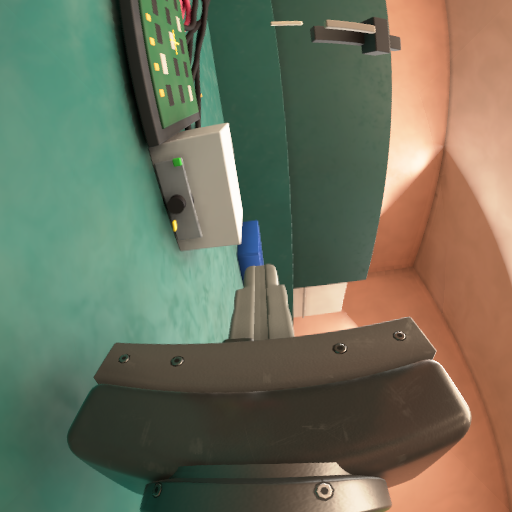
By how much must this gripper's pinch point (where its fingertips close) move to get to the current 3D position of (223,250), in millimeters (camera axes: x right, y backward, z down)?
(-75, -363, -27)

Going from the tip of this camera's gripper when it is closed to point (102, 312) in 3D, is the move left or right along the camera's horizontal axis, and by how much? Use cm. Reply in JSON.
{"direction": "left", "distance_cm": 9.4}

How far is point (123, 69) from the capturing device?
135 mm

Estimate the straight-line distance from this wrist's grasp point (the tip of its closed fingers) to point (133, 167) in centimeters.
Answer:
13.3

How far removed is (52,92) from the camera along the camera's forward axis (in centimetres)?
7.2

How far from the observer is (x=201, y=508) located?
0.077 ft

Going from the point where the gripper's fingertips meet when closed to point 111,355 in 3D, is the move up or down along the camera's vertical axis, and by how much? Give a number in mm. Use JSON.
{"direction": "down", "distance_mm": 21}

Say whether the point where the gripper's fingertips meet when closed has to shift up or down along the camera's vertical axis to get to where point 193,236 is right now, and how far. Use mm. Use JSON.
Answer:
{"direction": "up", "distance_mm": 35}

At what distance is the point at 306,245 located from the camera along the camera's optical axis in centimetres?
116.4

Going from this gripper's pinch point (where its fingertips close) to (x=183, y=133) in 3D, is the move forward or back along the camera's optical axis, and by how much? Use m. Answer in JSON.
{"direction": "forward", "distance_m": 0.062}

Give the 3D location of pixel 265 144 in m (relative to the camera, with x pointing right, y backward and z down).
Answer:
(0.035, -0.827, -0.412)

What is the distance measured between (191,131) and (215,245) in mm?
127

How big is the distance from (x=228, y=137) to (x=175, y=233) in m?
0.117

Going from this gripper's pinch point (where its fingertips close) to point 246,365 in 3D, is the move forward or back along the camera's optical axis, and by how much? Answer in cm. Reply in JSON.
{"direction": "back", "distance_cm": 9.8}

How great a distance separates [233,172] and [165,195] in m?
0.080

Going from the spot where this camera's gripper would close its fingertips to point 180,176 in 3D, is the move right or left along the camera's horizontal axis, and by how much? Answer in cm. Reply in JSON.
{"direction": "left", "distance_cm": 7.3}

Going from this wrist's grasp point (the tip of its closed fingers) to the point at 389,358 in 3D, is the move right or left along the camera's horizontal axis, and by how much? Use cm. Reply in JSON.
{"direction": "right", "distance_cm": 3.5}

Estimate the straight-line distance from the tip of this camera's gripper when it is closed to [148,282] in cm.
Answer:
9.4

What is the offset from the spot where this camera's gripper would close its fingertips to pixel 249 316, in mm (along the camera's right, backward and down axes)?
(-7, 56, 12)

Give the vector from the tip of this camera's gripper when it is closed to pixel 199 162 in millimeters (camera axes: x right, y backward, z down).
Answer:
(-55, -39, -99)
